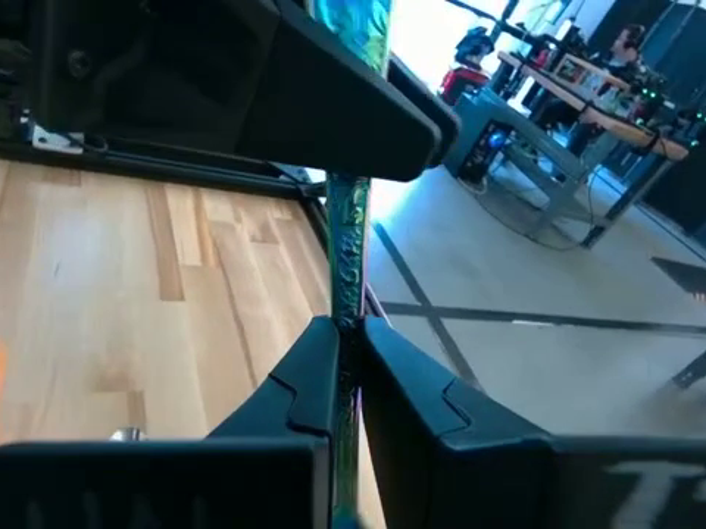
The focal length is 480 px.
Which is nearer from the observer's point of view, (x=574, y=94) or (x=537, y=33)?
(x=574, y=94)

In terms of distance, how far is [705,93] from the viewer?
422.4 cm

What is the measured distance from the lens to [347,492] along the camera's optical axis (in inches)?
4.41

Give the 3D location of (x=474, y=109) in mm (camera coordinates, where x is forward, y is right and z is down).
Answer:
(3582, 883, -1141)

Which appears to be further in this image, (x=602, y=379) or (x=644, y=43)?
(x=644, y=43)

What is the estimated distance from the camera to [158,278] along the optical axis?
450mm

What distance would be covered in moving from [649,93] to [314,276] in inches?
137.90

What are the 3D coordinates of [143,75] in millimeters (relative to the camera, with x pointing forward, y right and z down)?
(98, -45, -41)

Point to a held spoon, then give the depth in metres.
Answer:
(352, 250), 0.103 metres

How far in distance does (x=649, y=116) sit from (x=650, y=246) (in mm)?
1547

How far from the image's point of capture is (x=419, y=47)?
447.6 centimetres

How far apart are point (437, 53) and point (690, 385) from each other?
325.8 cm

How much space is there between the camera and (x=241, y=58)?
93 millimetres

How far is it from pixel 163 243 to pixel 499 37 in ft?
13.624

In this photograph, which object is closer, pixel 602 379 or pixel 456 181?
pixel 602 379

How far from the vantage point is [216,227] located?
1.806ft

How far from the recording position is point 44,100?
0.092 metres

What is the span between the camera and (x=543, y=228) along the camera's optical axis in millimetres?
3696
